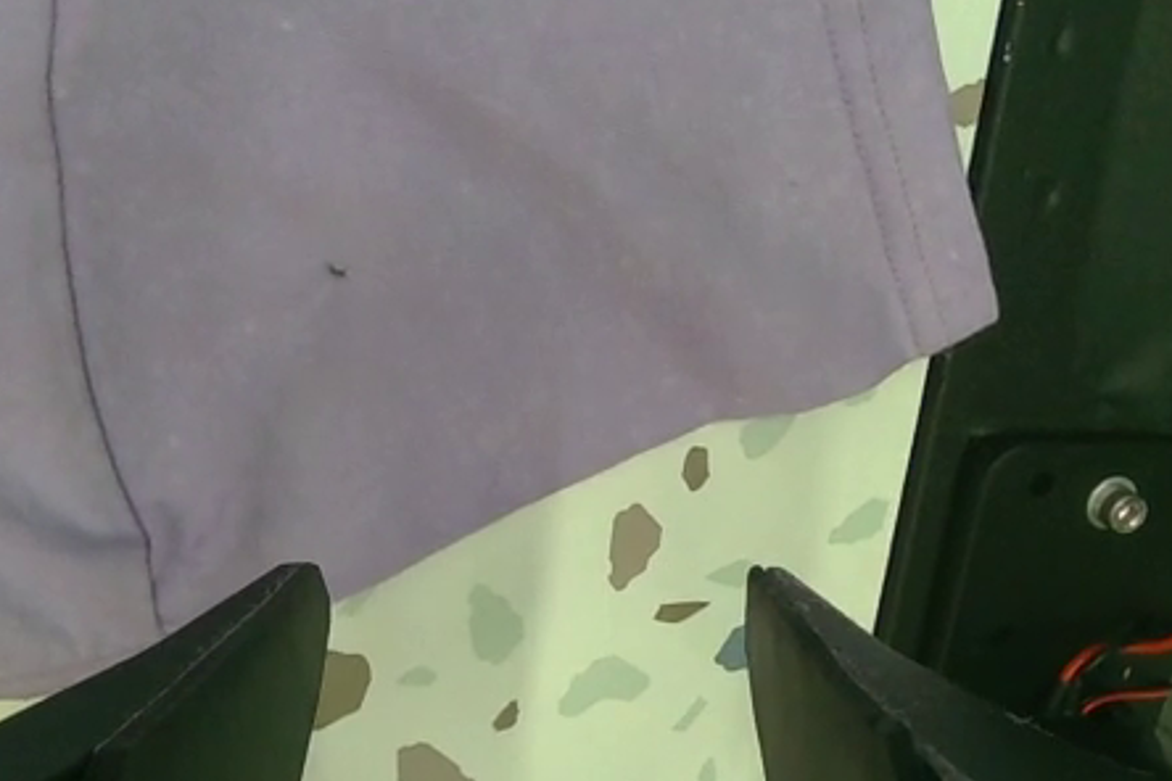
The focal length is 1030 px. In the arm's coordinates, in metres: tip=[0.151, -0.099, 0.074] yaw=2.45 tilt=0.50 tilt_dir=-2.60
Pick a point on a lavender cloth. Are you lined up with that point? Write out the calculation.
Lavender cloth: at (357, 154)
Where the gripper would land: (486, 416)
Gap right in the image ≈ -0.023 m
Gap up in the image ≈ 0.053 m
Image right, in the arm's axes = (cos(yaw), sin(yaw)) = (cos(2.45), sin(2.45)) = (-0.770, 0.638)
Image up, in the arm's axes = (-sin(yaw), cos(yaw)) = (-0.638, -0.770)
Move = gap right · image right + gap up · image up = -0.023 · (-0.770, 0.638) + 0.053 · (-0.638, -0.770) = (-0.016, -0.055) m
New position = tip + move = (0.151, -0.099) + (-0.016, -0.055) = (0.135, -0.154) m
Length of the move = √((-0.016)² + (-0.055)²) = 0.057 m
Lined up (within 0.02 m)? 0.057 ≥ 0.02, so no
